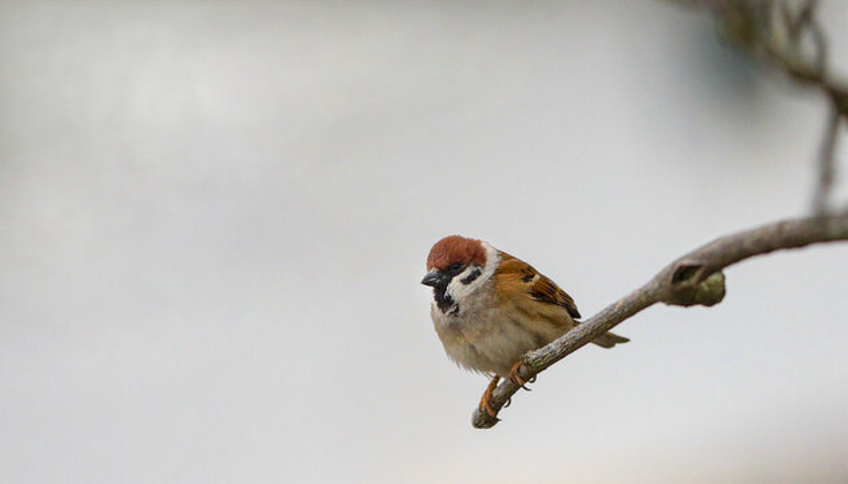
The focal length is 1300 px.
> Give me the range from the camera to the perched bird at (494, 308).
Approx. 654 mm.
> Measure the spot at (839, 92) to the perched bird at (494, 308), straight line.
Approx. 330 mm.
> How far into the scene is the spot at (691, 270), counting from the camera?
Approx. 400 mm.
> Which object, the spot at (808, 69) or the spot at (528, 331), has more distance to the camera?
The spot at (528, 331).
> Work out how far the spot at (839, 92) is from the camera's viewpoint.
Approx. 341 mm.
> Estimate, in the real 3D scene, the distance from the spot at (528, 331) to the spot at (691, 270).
Approx. 257 mm.
